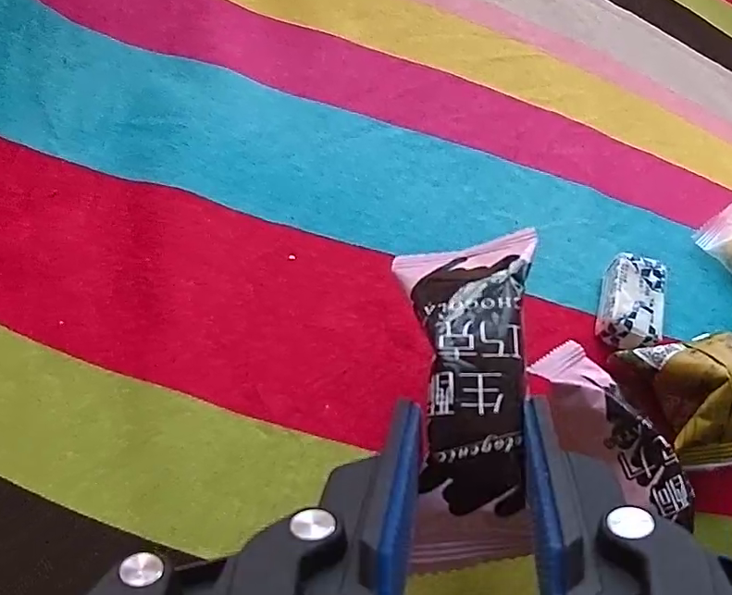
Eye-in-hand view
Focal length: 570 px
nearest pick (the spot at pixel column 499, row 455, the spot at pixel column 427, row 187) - the spot at pixel column 499, row 455
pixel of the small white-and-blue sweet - column 632, row 298
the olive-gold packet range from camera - 0.147 meters
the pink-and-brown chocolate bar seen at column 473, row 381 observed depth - 0.118 meters
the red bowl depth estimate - can't see any red bowl
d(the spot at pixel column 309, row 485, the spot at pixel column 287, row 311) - 0.055 meters
